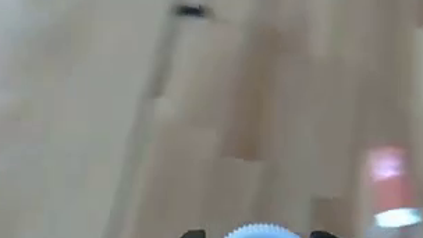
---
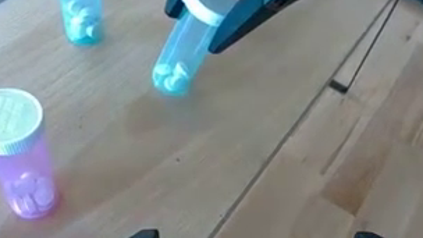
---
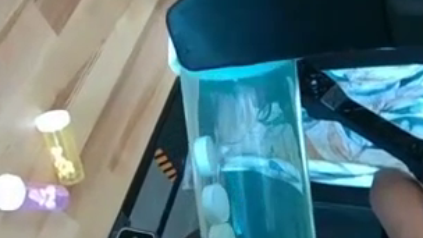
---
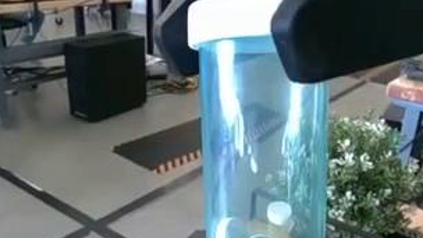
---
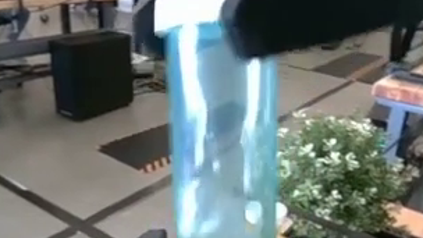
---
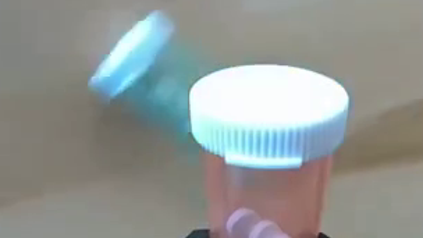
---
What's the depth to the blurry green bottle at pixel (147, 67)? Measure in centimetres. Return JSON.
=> {"answer_cm": 15.3}
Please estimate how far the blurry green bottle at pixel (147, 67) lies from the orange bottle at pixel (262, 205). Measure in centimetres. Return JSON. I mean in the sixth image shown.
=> {"answer_cm": 8.6}
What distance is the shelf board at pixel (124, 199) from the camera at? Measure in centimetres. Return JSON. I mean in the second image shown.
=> {"answer_cm": 21.7}
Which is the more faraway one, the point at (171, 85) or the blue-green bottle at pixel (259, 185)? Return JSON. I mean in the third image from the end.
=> {"answer": "point at (171, 85)"}
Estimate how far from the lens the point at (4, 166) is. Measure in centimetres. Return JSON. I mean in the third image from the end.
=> {"answer_cm": 263.9}
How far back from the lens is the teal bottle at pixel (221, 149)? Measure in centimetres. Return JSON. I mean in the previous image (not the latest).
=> {"answer_cm": 9.8}
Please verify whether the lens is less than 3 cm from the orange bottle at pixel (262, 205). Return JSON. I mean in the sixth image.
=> {"answer": false}
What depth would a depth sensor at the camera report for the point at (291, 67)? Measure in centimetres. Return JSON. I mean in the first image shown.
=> {"answer_cm": 42.0}
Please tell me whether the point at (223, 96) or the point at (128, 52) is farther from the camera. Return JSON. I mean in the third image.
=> {"answer": "point at (128, 52)"}
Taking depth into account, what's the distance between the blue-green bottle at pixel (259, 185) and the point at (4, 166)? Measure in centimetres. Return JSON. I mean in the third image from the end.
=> {"answer_cm": 284.4}
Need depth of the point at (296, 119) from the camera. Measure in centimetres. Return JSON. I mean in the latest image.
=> {"answer_cm": 7.3}
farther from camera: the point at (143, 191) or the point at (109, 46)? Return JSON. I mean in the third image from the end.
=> {"answer": "point at (109, 46)"}
